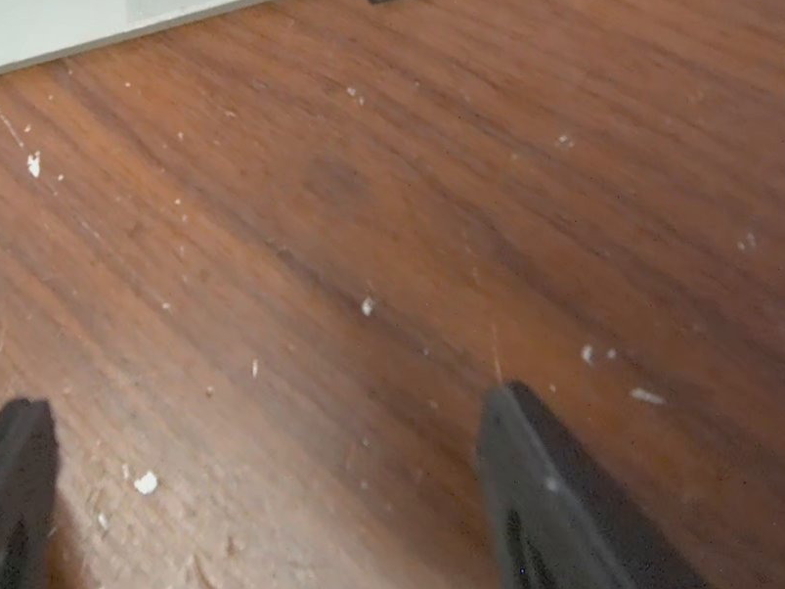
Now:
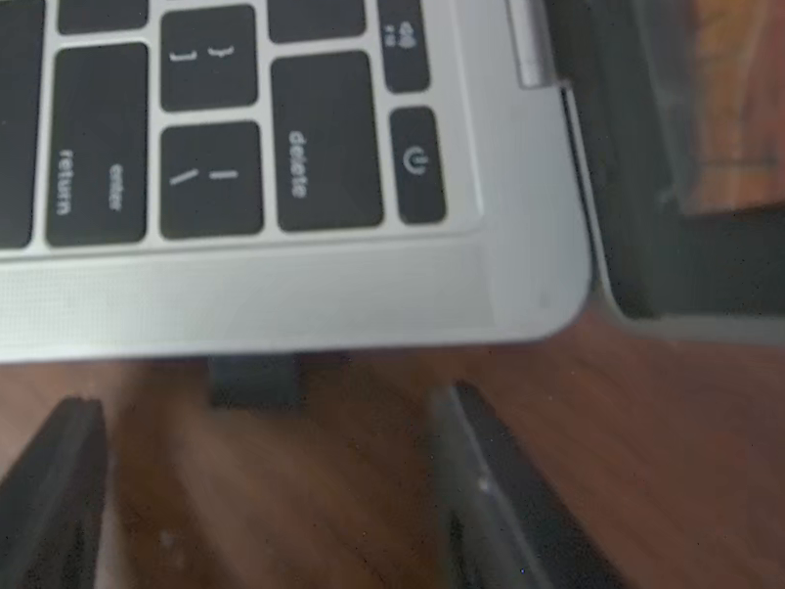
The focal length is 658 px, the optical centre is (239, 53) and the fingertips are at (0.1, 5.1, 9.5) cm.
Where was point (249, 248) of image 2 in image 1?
out of view
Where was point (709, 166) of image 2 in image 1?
out of view
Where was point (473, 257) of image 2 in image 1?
out of view
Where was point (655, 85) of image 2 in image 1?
out of view
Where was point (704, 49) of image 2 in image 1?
out of view
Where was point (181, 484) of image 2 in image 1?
[355, 59]
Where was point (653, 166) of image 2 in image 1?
out of view
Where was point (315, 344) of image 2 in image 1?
out of view
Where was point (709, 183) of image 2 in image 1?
out of view
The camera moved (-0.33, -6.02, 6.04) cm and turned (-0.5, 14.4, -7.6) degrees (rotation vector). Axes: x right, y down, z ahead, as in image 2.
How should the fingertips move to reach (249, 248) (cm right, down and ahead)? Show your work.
Same point in image 1: out of view, so can't triangulate
Depth ≈ 10.1 cm
Right of the camera ≈ 0.2 cm
Down from the camera ≈ 2.8 cm
Offset = (right, down, depth) − fingertips = (0.2, 2.8, 10.1) − (0.1, 5.1, 9.5) = (0.1, -2.3, 0.6) cm
Would the fingertips close on that exact spot? no
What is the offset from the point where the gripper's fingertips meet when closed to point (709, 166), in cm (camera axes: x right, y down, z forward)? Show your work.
Same point in image 1: out of view, so can't triangulate
Depth ≈ 7.8 cm
Right of the camera = (x − centre x) × depth ÷ focal length = (709 − 239) × 7.8 ÷ 658 = 5.6 cm
Down from the camera = (y − centre y) × depth ÷ focal length = (166 − 53) × 7.8 ÷ 658 = 1.3 cm
Offset = (right, down, depth) − fingertips = (5.6, 1.3, 7.8) − (0.1, 5.1, 9.5) = (5.5, -3.8, -1.7) cm
Would the fingertips close on that exact spot? no
